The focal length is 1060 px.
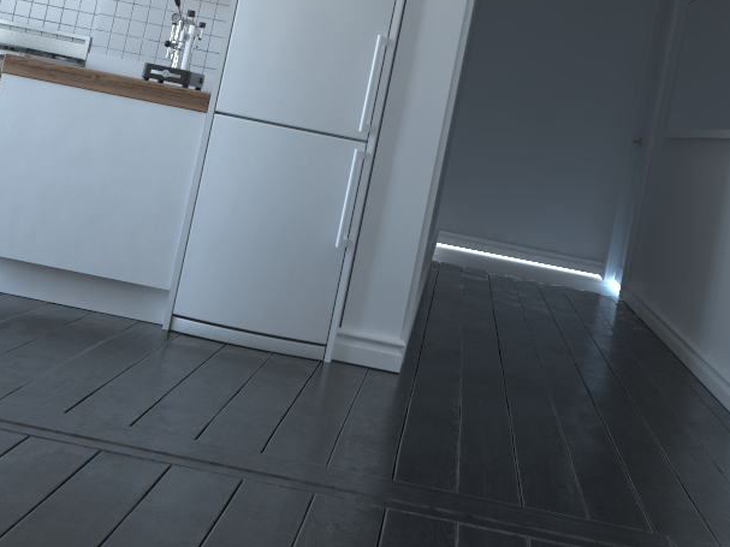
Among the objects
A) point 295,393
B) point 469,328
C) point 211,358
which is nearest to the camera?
point 295,393

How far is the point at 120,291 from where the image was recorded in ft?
13.5

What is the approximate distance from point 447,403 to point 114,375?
1110 millimetres

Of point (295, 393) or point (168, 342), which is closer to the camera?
point (295, 393)

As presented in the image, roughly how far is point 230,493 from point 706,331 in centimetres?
314

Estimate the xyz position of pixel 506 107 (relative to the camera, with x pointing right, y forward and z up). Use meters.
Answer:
(1.17, 8.62, 1.35)

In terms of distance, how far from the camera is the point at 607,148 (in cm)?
858

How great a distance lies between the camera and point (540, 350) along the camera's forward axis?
500cm

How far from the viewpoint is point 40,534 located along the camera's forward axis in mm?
2218

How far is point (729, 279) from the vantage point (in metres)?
4.79

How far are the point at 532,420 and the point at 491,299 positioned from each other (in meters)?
2.58

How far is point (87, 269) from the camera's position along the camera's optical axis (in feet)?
13.3

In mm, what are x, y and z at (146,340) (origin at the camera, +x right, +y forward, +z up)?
(-749, 3841, -219)

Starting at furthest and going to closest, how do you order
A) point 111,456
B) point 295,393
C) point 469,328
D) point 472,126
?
point 472,126 > point 469,328 > point 295,393 > point 111,456

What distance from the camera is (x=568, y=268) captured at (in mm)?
8717

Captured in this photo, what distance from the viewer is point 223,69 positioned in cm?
392

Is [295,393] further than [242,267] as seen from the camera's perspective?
No

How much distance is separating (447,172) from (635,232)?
1.81 metres

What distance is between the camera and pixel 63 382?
3.20 meters

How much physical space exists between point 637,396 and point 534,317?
153cm

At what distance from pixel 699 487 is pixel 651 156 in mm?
4357

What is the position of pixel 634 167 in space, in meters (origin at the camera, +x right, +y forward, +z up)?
(2.12, 8.23, 0.82)

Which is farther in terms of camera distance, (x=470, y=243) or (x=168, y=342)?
(x=470, y=243)
